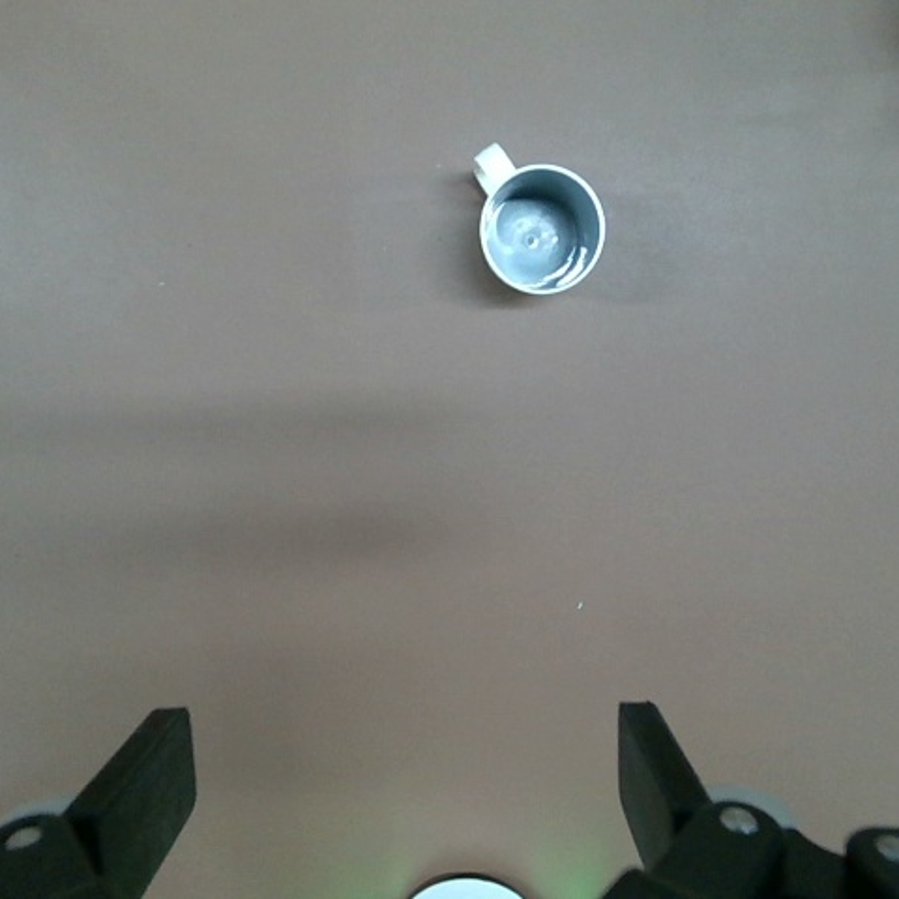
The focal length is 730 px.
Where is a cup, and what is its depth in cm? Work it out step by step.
Pixel: (540, 216)
Opposite edges: (537, 165), (547, 292)
Span in pixels = sqrt((547 - 537)^2 + (292 - 165)^2) = 127 px
True span ≈ 9.4 cm
Distance from the camera = focal length * true span / span in pixels = 730 * 9.4 / 127 = 54.0 cm
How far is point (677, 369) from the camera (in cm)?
58.6
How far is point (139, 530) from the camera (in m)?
0.624
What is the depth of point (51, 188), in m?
0.569
